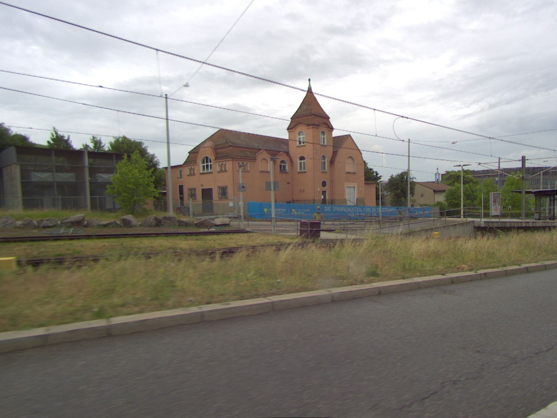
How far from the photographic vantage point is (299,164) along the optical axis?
5160 cm

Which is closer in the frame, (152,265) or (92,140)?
(152,265)

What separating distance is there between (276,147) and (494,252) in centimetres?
4318

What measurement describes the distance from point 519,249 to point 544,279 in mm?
3948

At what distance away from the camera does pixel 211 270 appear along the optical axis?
750 cm

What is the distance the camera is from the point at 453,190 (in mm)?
61118

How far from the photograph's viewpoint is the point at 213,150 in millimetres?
46687

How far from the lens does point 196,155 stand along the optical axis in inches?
1924

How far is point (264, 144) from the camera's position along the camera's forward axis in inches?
1985

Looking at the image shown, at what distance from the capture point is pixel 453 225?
866 inches

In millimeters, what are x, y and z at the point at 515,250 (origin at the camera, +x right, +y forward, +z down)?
(8021, 11122, 1364)

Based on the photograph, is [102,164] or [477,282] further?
[102,164]

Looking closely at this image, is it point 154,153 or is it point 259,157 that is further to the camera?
point 154,153

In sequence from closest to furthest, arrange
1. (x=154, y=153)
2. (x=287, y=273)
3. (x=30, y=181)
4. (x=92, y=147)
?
(x=287, y=273)
(x=30, y=181)
(x=92, y=147)
(x=154, y=153)

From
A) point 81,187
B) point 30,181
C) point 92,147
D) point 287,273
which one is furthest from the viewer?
point 92,147

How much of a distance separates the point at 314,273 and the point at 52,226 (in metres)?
17.2

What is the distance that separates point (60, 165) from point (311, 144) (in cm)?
3103

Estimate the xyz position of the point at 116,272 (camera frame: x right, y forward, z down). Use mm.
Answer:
(-2852, 6233, 1071)

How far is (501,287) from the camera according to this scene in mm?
6917

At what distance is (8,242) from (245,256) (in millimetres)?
9777

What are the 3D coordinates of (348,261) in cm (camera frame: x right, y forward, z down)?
(170, 818, 121)

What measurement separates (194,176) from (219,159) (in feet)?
20.0

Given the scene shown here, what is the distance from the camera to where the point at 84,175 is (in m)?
41.7
